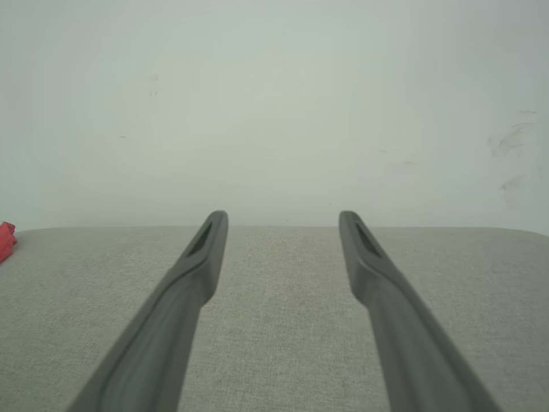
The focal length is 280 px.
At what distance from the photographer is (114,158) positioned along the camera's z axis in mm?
714

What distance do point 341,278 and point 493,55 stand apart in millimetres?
501

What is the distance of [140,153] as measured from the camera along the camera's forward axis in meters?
0.69

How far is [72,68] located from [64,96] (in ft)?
0.24

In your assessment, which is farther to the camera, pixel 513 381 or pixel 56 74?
pixel 56 74

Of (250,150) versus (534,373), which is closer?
(534,373)

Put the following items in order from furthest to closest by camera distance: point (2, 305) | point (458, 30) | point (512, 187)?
1. point (512, 187)
2. point (458, 30)
3. point (2, 305)

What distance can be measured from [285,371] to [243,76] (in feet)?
1.76

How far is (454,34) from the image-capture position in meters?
0.48

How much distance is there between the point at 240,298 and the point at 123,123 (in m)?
0.56

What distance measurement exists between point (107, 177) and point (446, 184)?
820 mm

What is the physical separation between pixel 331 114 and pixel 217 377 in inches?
19.78

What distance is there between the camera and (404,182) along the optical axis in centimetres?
59.7

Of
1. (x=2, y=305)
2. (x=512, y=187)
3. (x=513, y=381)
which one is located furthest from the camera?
(x=512, y=187)

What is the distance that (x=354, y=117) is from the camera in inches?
22.33

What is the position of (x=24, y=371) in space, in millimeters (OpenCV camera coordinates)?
(-242, 160, 262)

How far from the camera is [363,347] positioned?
0.838ft

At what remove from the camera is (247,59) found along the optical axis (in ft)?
1.85

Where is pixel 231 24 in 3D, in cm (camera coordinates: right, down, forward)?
(-8.5, -36.0, 54.6)

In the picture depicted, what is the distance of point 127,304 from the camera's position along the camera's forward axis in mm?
335

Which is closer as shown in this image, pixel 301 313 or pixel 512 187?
pixel 301 313

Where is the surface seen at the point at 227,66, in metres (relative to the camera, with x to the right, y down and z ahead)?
(-0.098, -0.289, 0.576)

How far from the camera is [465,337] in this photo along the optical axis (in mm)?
255
